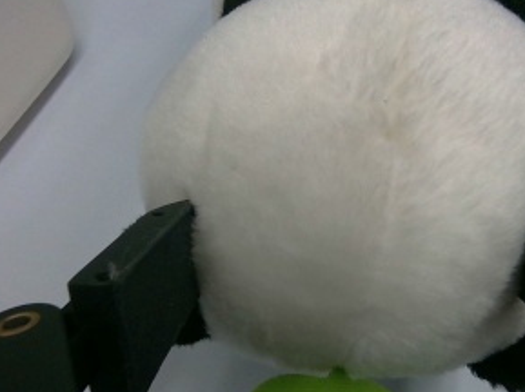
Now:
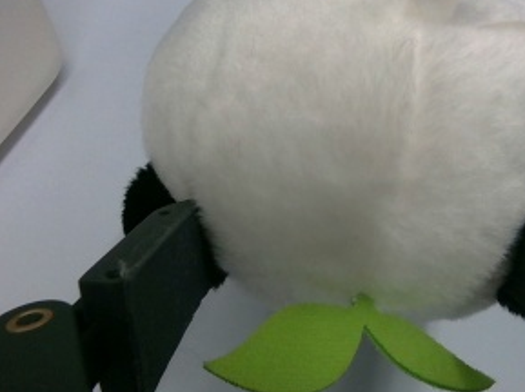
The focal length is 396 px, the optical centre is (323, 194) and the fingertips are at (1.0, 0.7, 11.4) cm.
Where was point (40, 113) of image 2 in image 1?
[53, 94]
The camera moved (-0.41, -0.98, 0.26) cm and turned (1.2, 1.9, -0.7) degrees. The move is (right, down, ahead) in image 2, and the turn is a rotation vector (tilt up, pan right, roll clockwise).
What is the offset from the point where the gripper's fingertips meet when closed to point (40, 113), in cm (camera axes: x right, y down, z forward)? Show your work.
Match in image 1: (53, 94)
Lens distortion: small
With the camera's turn undone = (53, 94) rotated by (-1.2, -1.9, 0.7) degrees = (36, 97)
Parallax in y = 97 - 113 = -16 px
Pixels from centre = 97 - 194 = -97 px
Depth = (focal length * move down - pixels from centre * move ahead) / parallax = (396 * (-0.98) - (-97) * 0.26) / (-16) = (-388.08 - (-25.22)) / (-16) = -362.86 / (-16) = 22.7 cm
Right of the camera ~ -16.4 cm
Down from the camera ~ -4.7 cm
From the fingertips = (right, down, depth) - fingertips = (-16.4, -4.7, 22.7) - (1.0, 0.7, 11.4) = (-17.4, -5.4, 11.3) cm
Would closing now pinch that exact spot? no
